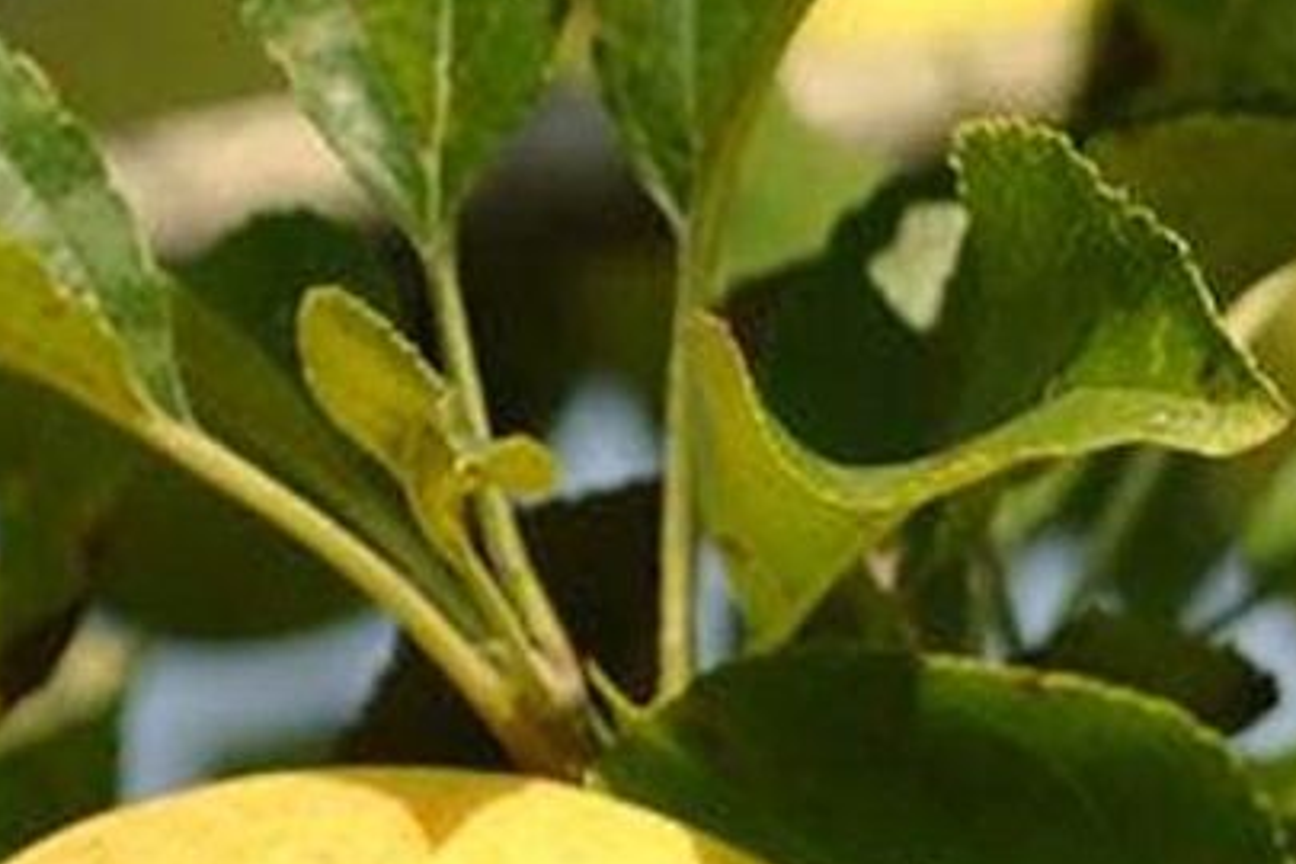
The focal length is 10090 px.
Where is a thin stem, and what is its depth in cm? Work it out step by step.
Position in the image: (494, 497)
Endpoints: (427, 241), (571, 705)
Size in pixels = √((571 − 427)² + (705 − 241)²) = 486 px
True size ≈ 2.3 cm
Distance = focal length × true size ÷ size in pixels = 10090 × 2.3 ÷ 486 = 47.8 cm
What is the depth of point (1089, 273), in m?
0.450
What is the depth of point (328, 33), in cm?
48.1
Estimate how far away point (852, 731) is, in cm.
46.3
